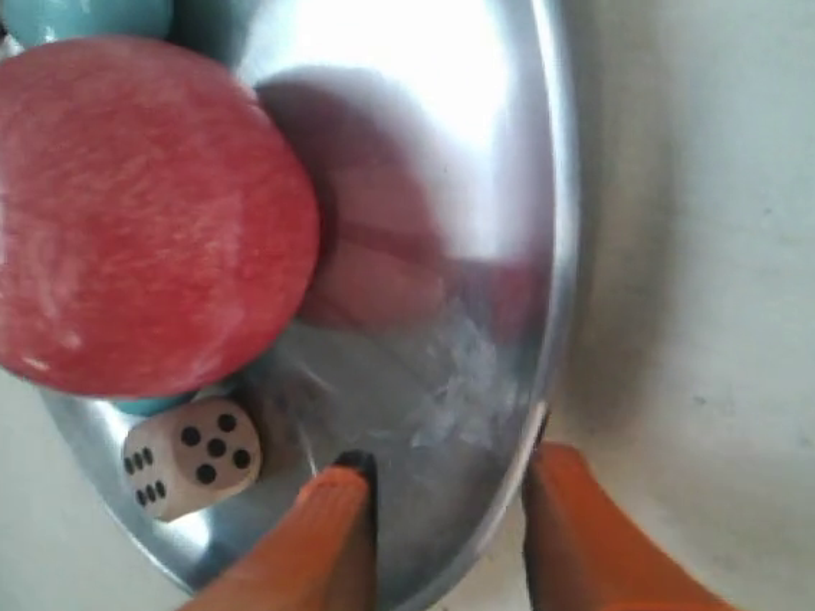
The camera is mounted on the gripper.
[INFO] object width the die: 38 mm
